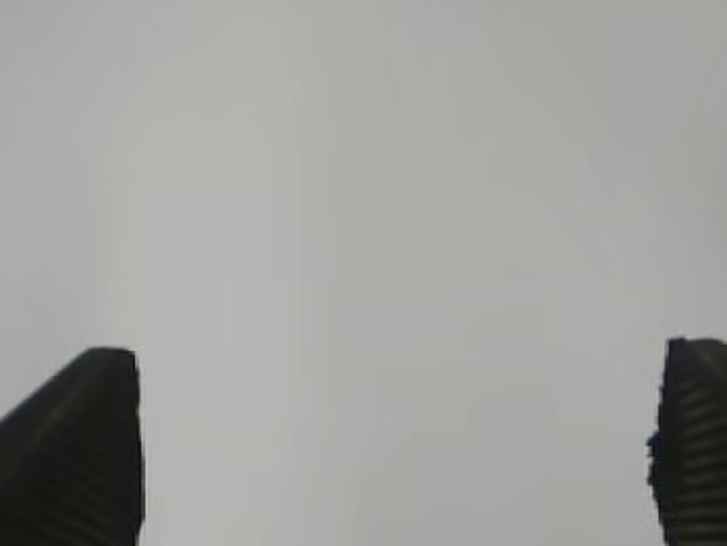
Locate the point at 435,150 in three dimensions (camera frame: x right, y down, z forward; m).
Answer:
(0.032, -0.055, 0.451)

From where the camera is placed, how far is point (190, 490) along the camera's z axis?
0.368m

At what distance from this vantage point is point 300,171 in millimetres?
446

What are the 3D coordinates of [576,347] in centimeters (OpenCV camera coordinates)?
(8.3, 2.9, 39.4)

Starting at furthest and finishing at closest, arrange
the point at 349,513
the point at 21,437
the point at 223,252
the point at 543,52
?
the point at 543,52 > the point at 223,252 > the point at 349,513 > the point at 21,437

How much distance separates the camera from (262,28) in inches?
19.47

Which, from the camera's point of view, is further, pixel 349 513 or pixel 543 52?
pixel 543 52

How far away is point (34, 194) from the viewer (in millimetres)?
441

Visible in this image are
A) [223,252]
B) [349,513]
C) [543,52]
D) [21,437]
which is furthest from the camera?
[543,52]

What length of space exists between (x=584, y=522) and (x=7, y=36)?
344 millimetres

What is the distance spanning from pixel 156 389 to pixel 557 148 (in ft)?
0.657

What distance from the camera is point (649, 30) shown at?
1.605 ft

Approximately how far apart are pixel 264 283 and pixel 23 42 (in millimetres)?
182

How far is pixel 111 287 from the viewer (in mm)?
414

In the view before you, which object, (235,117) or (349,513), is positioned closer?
(349,513)

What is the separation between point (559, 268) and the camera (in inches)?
16.32

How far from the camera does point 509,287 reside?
41.1cm

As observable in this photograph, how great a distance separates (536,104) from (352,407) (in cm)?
17.2

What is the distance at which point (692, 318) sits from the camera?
399 mm

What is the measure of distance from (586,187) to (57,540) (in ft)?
1.202

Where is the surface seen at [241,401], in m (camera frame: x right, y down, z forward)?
(-0.045, 0.048, 0.387)

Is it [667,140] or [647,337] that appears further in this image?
[667,140]

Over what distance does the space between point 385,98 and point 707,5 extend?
0.173 meters
